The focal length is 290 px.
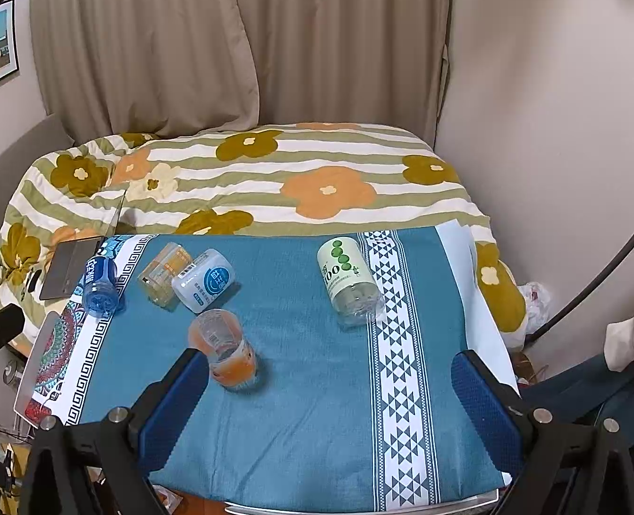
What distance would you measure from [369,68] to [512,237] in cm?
99.7

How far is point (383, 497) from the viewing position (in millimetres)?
210

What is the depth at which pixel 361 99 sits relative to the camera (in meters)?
1.29

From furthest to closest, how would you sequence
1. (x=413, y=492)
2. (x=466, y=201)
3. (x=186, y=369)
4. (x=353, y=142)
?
(x=353, y=142) > (x=466, y=201) > (x=413, y=492) > (x=186, y=369)

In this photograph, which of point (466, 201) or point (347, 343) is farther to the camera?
point (466, 201)

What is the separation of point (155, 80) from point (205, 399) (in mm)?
1509

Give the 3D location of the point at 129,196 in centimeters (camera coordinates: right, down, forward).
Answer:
(-70.9, -23.9, 91.5)

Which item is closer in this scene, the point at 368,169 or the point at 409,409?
the point at 409,409

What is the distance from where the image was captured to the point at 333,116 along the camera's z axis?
1.35 m

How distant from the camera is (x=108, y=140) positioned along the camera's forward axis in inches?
45.47

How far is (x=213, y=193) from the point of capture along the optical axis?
35.26 inches

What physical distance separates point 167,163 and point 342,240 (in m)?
1.01

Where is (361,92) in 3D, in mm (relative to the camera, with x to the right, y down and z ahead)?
(212, -819, 1257)

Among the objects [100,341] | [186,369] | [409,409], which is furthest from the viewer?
[100,341]

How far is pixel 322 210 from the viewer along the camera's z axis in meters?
0.81

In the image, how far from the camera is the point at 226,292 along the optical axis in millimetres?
398

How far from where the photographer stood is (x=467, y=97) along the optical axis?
967 mm

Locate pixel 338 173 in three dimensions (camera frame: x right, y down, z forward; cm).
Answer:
(7.1, -27.8, 93.6)

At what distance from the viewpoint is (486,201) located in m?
0.95

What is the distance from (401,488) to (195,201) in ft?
3.02

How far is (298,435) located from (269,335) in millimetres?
131

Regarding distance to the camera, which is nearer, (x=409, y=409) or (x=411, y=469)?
(x=411, y=469)

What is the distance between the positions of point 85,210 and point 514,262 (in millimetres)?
1575
